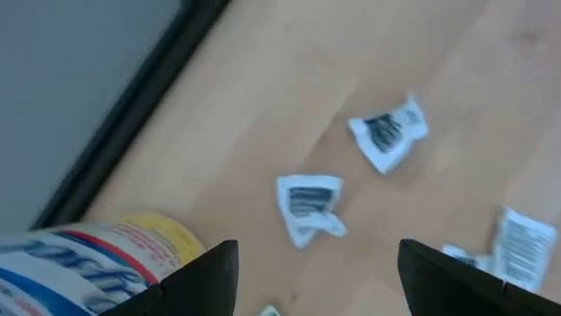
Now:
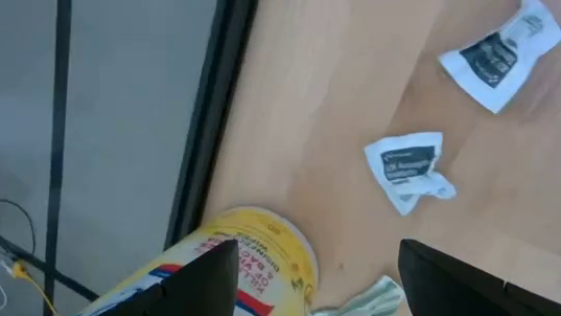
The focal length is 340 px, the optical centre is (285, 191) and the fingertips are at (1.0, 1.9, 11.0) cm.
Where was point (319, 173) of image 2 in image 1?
[226, 193]
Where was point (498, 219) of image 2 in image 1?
[374, 262]
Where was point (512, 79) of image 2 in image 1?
[396, 150]
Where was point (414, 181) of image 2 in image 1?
[313, 216]
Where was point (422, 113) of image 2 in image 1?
[328, 161]
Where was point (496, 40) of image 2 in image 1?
[387, 120]
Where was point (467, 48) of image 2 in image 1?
[368, 120]
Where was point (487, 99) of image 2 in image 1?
[377, 161]
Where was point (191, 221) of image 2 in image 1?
[76, 209]
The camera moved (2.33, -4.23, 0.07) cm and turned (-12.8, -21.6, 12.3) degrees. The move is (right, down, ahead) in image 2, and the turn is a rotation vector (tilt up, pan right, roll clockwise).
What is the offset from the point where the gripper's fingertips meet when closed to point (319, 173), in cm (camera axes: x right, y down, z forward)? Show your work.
In image 1: (226, 193)
Lens distortion: small
Corrected for the turn = (226, 193) rotated by (12.8, 21.6, -12.3) degrees = (349, 114)
Disparity in y = 114 - 173 = -59 px
Pixels from centre = 114 - 191 = -77 px
Depth = (focal length * move down - pixels from centre * move ahead) / disparity = (340 * (-4.23) - (-77) * 0.07) / (-59) = (-1438.2 - (-5.39)) / (-59) = -1432.81 / (-59) = 24.3 cm
Right of the camera = (x - centre x) * depth / focal length = (319 - 285) * 24.3 / 340 = 2.4 cm
Down from the camera = (y - centre y) * depth / focal length = (173 - 191) * 24.3 / 340 = -1.3 cm
From the fingertips = (right, down, depth) - fingertips = (2.4, -1.3, 24.3) - (1.0, 1.9, 11.0) = (1.4, -3.2, 13.3) cm
Between the fingers? no
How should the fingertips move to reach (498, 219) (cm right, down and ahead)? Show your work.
In image 1: (374, 262)
Lens distortion: small
Corrected for the turn = (374, 262) rotated by (12.8, 21.6, -12.3) degrees = (539, 151)
Disparity in y = 151 - 219 = -68 px
Pixels from centre = 151 - 191 = -40 px
Depth = (focal length * move down - pixels from centre * move ahead) / disparity = (340 * (-4.23) - (-40) * 0.07) / (-68) = (-1438.2 - (-2.8)) / (-68) = -1435.4 / (-68) = 21.1 cm
Right of the camera: about 13.4 cm
Down from the camera: about 1.7 cm
From the fingertips = (right, down, depth) - fingertips = (13.4, 1.7, 21.1) - (1.0, 1.9, 11.0) = (12.4, -0.2, 10.1) cm
Between the fingers? no
